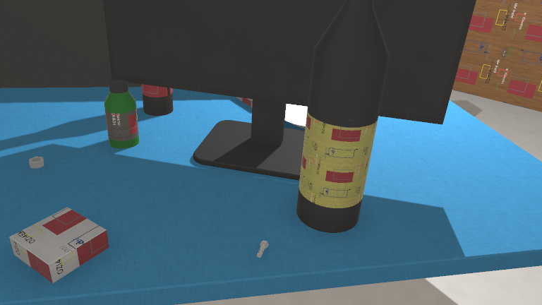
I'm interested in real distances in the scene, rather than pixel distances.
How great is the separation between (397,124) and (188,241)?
547 mm

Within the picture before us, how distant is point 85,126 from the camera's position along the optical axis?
80.6 cm

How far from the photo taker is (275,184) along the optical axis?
668 mm

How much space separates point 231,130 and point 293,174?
18.0 cm

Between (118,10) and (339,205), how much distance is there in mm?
476

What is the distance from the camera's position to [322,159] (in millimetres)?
527

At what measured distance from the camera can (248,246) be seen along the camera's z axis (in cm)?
53.9

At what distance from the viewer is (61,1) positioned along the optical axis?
93.1 cm

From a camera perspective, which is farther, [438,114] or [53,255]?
[438,114]

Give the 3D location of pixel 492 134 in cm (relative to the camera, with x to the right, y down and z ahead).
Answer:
(46.0, -3.7, 89.0)

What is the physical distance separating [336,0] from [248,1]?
0.13 m

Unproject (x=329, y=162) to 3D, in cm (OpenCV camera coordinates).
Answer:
(7.2, 1.2, 52.4)

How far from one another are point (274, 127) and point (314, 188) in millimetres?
222

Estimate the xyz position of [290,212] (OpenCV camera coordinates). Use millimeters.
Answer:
(27, 84, 608)

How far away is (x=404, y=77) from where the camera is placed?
2.146 ft

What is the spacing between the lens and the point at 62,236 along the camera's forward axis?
491mm

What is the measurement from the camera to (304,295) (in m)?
1.27

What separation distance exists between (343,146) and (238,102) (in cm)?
48.4

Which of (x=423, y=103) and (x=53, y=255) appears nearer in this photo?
(x=53, y=255)

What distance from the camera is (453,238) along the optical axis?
0.58 metres
